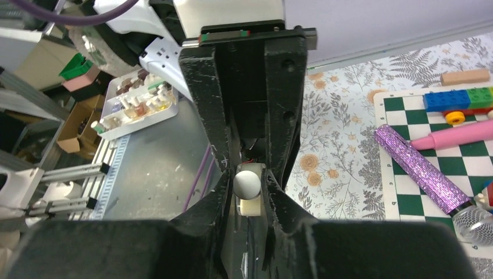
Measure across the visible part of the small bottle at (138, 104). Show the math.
Real span ≈ 6.1 cm
Edges: (134, 96), (143, 114)
Span in the image = √((143 − 134)² + (114 − 96)²) = 20 px
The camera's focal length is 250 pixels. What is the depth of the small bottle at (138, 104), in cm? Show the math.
Depth = focal length × real span ÷ span in the image = 250 × 6.1 ÷ 20 = 76.2 cm
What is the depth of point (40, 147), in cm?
227.4
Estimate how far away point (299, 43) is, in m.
0.130
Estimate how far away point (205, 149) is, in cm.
65.5
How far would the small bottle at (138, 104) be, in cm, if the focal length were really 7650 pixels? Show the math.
Depth = focal length × real span ÷ span in the image = 7650 × 6.1 ÷ 20 = 2333.2 cm
